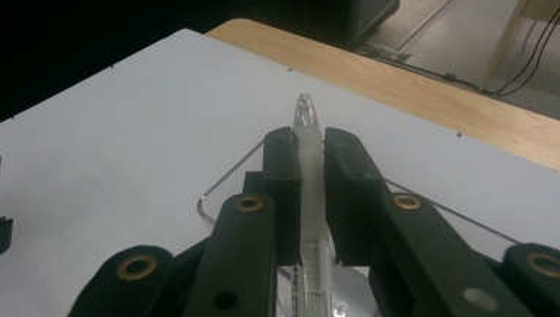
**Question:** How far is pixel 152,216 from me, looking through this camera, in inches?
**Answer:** It's 10.2 in away.

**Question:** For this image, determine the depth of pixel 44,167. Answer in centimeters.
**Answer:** It's roughly 30.4 cm from the lens.

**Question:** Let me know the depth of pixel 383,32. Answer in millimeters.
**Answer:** It's 1811 mm away.

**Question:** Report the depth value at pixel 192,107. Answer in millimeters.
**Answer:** I'd estimate 352 mm.

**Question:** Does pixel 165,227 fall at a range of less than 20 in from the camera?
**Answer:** yes

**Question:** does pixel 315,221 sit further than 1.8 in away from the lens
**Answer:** yes

